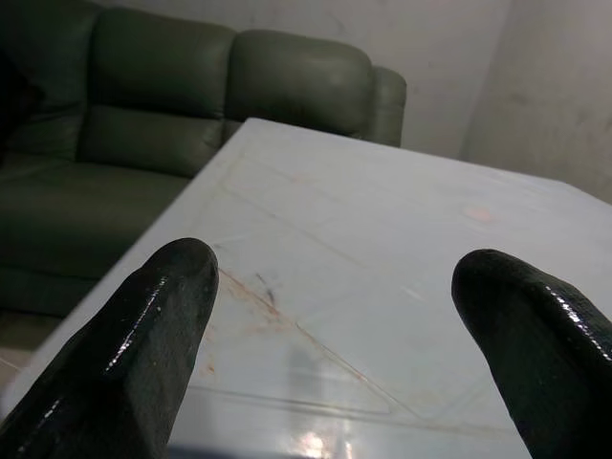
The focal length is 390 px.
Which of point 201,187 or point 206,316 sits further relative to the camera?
point 201,187

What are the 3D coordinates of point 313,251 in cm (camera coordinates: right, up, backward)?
(0.2, -2.0, -37.5)

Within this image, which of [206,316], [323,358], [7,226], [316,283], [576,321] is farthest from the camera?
[7,226]

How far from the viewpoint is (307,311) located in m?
0.289

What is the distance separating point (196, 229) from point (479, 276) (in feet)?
1.037

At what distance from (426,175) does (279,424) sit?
2.074ft

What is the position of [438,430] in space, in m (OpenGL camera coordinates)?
(0.071, -0.112, -0.216)

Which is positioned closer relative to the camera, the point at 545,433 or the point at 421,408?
the point at 545,433

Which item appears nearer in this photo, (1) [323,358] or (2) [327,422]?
(2) [327,422]

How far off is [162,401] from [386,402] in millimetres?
186

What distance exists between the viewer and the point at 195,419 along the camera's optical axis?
19.5cm

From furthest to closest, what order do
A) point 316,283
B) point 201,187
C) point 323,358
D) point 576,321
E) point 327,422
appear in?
1. point 201,187
2. point 316,283
3. point 323,358
4. point 327,422
5. point 576,321

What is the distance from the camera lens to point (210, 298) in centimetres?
9.6

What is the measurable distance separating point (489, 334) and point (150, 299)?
0.072 meters

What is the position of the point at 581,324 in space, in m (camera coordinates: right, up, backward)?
(0.046, -0.016, -0.066)

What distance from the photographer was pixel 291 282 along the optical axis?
0.320m

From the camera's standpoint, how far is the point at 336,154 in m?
0.761

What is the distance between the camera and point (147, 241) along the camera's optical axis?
0.334 metres

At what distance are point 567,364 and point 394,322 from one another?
23.9 cm

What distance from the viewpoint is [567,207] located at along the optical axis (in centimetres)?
72.3

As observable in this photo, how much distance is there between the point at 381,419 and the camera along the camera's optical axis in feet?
0.709

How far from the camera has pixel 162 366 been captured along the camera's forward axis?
2.75 inches

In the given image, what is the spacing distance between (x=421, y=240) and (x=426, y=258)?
47mm
